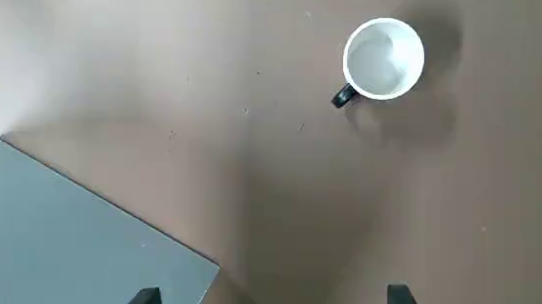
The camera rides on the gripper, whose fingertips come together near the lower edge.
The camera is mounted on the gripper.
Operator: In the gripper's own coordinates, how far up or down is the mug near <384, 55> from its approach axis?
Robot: up 14.9 cm
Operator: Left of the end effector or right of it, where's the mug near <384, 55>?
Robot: right
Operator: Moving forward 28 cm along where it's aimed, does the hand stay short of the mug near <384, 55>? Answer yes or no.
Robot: yes
